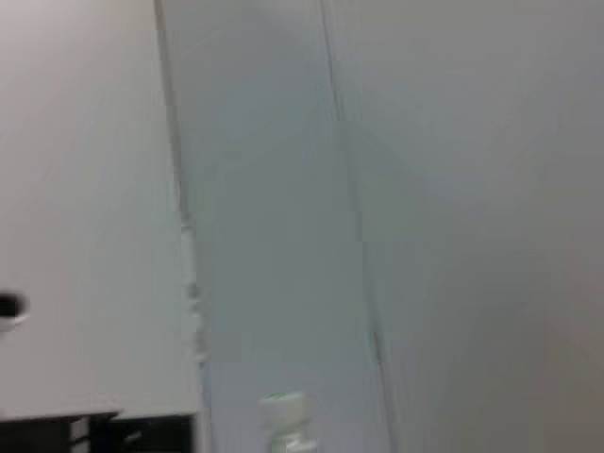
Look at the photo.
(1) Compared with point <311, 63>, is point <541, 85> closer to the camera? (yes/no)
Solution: yes
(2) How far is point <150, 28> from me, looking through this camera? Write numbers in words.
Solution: one hundred three centimetres
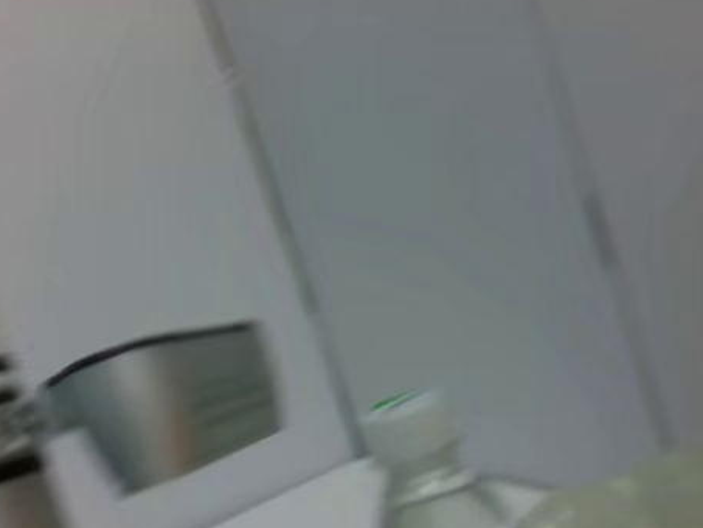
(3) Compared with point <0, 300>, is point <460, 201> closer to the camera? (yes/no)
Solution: yes
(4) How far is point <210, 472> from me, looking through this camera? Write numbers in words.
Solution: eighty-seven centimetres
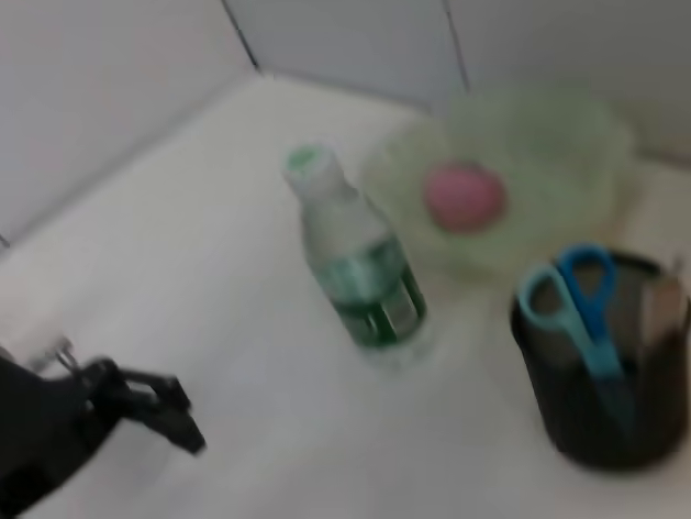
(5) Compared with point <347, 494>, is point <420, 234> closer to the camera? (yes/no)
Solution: no
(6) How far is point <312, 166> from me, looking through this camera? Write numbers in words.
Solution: thirty-eight centimetres
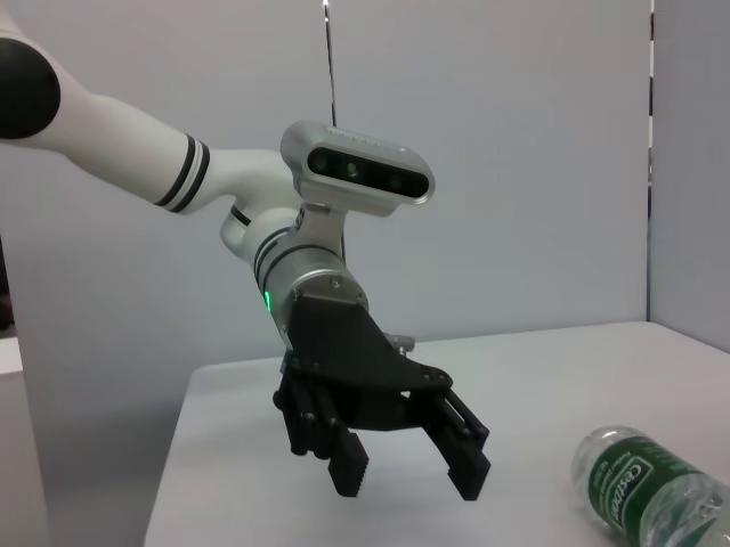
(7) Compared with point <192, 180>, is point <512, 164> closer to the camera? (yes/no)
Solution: no
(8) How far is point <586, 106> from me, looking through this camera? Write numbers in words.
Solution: eighty-eight centimetres
